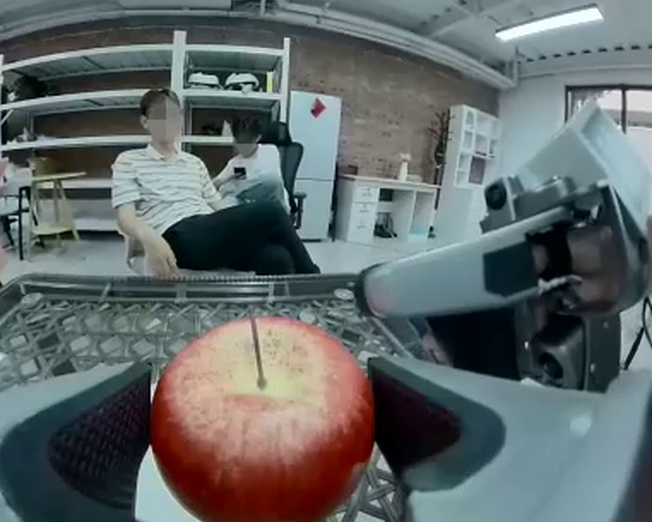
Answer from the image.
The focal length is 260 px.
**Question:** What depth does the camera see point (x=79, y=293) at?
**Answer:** 279 millimetres

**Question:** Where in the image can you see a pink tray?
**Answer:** not in the image

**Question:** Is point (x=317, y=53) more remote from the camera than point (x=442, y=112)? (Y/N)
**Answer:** N

